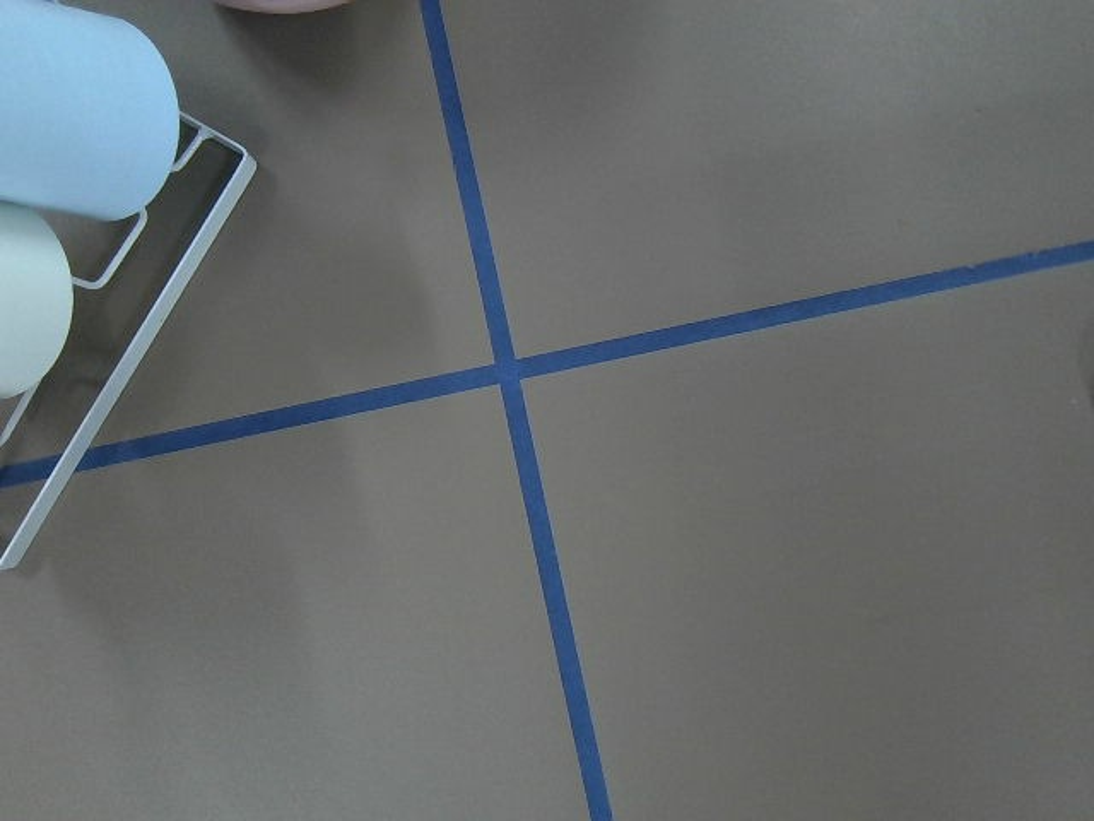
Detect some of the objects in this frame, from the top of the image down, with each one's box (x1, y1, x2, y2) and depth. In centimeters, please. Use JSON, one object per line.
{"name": "light blue cup", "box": [0, 0, 179, 221], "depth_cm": 26.8}
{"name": "white cup", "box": [0, 202, 74, 399], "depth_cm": 27.7}

